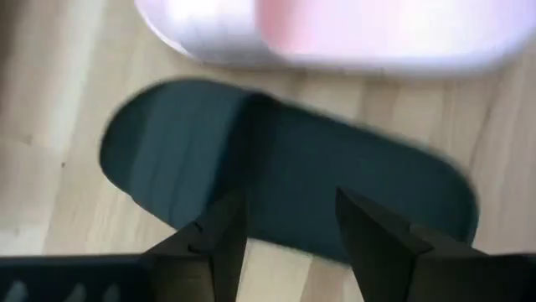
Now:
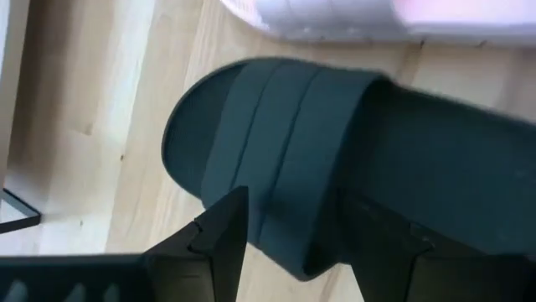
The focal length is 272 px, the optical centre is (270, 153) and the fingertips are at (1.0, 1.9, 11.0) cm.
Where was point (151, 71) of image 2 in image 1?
[92, 85]
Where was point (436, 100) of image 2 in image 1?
[305, 114]
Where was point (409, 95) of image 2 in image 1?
[288, 109]
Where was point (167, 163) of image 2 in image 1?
[105, 167]
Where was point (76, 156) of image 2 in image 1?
[15, 165]
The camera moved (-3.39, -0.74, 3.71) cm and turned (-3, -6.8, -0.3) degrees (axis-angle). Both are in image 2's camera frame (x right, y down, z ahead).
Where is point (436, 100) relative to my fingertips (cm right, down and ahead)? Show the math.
In image 1: (305, 114)
Lens distortion: small
Without the rotation = (305, 114) rotated by (3, 6.8, 0.3) degrees = (339, 99)
Disparity in x = 339 - 436 = -97 px
Pixels from centre = 339 - 270 = 69 px
Depth = (focal length * move right - pixels from centre * move ahead) / disparity = (272 * (-3.39) - 69 * 3.71) / (-97) = (-922.08 - 255.99) / (-97) = -1178.07 / (-97) = 12.1 cm
Right of the camera: about 7.5 cm
Down from the camera: about -2.4 cm
Offset = (right, down, depth) - fingertips = (7.5, -2.4, 12.1) - (1.0, 1.9, 11.0) = (6.5, -4.3, 1.1) cm
Is that point where the fingertips would close? no
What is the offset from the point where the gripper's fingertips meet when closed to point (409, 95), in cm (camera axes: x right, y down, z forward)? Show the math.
In image 1: (288, 109)
Lens distortion: small
Without the rotation = (288, 109) rotated by (3, 6.8, 0.3) degrees = (321, 94)
Disparity in x = 321 - 409 = -88 px
Pixels from centre = 321 - 270 = 51 px
Depth = (focal length * move right - pixels from centre * move ahead) / disparity = (272 * (-3.39) - 51 * 3.71) / (-88) = (-922.08 - 189.21) / (-88) = -1111.29 / (-88) = 12.6 cm
Right of the camera = (x - centre x) * depth / focal length = (409 - 270) * 12.6 / 272 = 6.4 cm
Down from the camera = (y - centre y) * depth / focal length = (95 - 153) * 12.6 / 272 = -2.7 cm
Offset = (right, down, depth) - fingertips = (6.4, -2.7, 12.6) - (1.0, 1.9, 11.0) = (5.4, -4.6, 1.6) cm
Is that point where the fingertips would close? no
